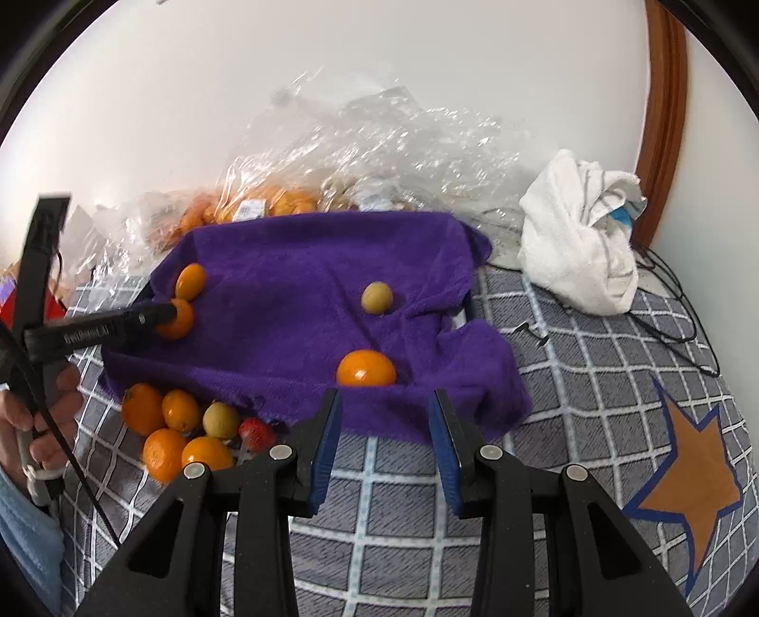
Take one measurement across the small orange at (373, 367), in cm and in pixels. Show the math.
Real span ≈ 3.5 cm
Endpoints: (337, 367), (393, 367)
Apparent span = 393 - 337 = 56 px
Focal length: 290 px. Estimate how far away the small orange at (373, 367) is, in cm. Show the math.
Depth = focal length · real span / apparent span = 290 · 3.5 / 56 = 18.1 cm
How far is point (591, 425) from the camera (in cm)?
15.6
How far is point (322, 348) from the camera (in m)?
0.214
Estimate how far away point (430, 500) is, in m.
0.141
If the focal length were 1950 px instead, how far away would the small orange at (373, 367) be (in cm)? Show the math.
Depth = focal length · real span / apparent span = 1950 · 3.5 / 56 = 121.9 cm
